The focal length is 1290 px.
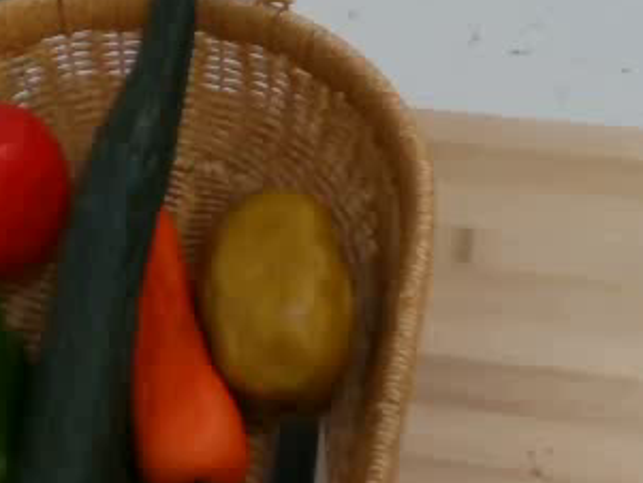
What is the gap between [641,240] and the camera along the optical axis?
0.577 m

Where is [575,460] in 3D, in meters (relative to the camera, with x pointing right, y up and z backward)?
(0.101, -0.087, -0.512)

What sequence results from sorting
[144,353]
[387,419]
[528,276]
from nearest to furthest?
[387,419]
[144,353]
[528,276]

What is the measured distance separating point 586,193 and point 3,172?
0.260 metres

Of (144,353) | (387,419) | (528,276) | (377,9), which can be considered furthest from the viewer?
(377,9)

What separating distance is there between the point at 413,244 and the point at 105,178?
0.404 feet

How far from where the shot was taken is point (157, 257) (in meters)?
0.527

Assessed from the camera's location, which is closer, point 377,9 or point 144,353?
point 144,353

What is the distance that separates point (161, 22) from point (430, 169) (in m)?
0.134

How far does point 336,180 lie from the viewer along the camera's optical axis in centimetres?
57.2

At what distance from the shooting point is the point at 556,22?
2.225 ft

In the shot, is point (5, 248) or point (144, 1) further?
point (144, 1)

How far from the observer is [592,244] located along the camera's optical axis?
1.890 feet

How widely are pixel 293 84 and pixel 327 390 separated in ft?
0.503

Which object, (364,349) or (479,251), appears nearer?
(364,349)

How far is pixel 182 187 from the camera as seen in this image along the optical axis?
59.5 centimetres

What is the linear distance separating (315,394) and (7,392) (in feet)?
0.373

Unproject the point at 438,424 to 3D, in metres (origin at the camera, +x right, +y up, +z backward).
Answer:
(0.048, -0.075, -0.526)

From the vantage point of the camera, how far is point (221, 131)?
0.600 metres

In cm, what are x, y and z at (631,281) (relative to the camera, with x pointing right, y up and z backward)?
(13.6, -1.7, -56.3)

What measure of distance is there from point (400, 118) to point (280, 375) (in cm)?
11.7

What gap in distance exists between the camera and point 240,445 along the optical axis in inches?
18.76

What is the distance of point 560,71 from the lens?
2.154 ft
